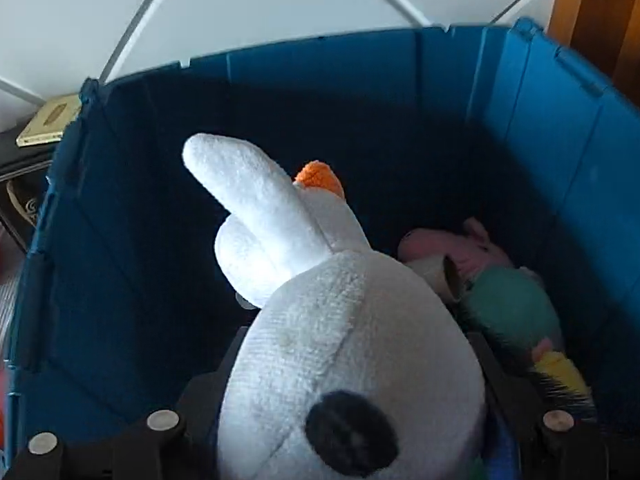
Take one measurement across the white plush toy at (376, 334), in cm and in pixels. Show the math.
Actual size ~ 4.9 cm
Edge pixels: (239, 350), (457, 326)
Size in the image = sqrt((457 - 239)**2 + (350 - 326)**2) = 219 px
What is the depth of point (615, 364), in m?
0.295
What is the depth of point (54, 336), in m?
0.156
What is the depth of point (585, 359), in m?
0.331
